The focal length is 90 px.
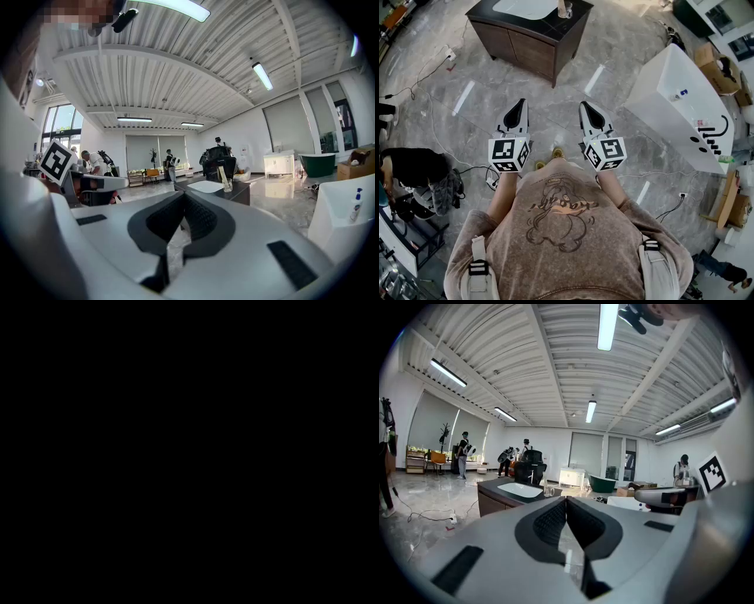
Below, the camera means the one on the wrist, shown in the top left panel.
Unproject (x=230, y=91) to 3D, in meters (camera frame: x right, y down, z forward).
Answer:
(1.194, -1.581, 2.040)

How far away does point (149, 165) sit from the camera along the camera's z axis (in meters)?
4.352

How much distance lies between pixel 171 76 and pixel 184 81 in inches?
13.40

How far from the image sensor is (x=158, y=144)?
4.772 m

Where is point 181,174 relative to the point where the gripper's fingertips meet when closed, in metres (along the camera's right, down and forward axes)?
(-0.285, 1.417, 4.665)

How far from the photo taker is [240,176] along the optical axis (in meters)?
2.686

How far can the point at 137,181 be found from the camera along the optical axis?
374.9 centimetres

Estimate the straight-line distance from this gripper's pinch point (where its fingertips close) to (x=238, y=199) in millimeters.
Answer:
731

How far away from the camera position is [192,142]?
5.463 m

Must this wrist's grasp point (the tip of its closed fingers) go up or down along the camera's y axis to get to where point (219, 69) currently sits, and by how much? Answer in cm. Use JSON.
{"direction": "up", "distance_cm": 184.8}

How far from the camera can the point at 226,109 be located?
345.1 cm

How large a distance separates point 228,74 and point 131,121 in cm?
400.0

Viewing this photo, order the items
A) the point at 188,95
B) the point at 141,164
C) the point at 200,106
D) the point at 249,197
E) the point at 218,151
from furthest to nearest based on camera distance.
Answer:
the point at 141,164, the point at 200,106, the point at 188,95, the point at 218,151, the point at 249,197

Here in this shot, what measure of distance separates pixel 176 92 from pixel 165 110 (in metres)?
0.981

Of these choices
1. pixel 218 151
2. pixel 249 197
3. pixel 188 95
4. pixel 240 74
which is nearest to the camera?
pixel 249 197

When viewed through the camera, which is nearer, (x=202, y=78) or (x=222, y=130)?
(x=202, y=78)

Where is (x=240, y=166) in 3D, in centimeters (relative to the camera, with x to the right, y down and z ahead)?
(221.8, 75.3, 326.9)

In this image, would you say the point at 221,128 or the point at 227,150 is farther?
the point at 221,128

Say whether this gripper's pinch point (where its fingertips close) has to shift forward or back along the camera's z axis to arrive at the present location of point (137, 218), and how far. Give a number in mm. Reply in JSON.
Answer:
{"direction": "back", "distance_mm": 54}

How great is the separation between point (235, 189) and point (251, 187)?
210.8 centimetres

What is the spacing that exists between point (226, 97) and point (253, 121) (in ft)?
5.337

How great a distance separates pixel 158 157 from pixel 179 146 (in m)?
1.422

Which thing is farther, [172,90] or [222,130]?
[222,130]

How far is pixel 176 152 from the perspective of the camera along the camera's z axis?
507.4 cm

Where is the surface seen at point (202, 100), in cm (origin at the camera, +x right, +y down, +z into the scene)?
(54.7, -163.8, 281.3)

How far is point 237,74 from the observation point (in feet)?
5.375

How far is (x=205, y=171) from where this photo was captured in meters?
1.277
